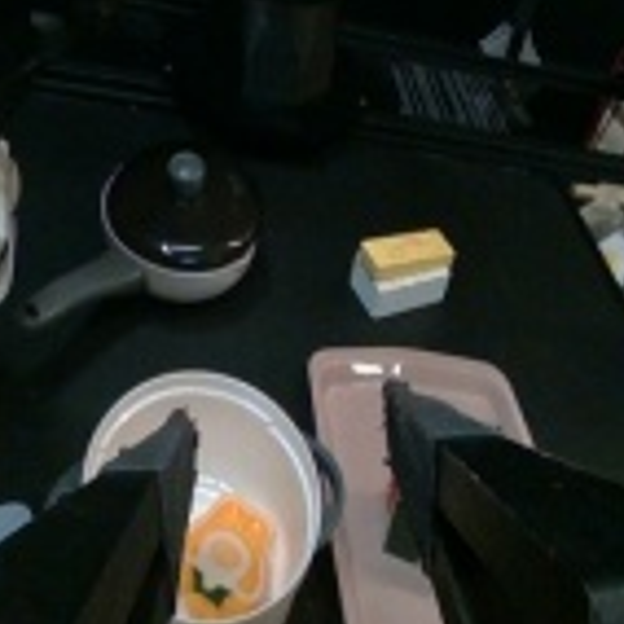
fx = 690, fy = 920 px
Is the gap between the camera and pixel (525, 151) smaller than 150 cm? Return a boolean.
true
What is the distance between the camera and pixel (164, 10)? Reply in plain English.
Pixel (164, 10) sits about 79.0 cm away.
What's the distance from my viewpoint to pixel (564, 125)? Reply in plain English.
Roughly 90.1 cm.
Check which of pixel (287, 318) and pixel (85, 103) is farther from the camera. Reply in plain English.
Pixel (85, 103).
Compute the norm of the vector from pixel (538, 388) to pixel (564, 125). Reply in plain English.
I get 45.9 cm.
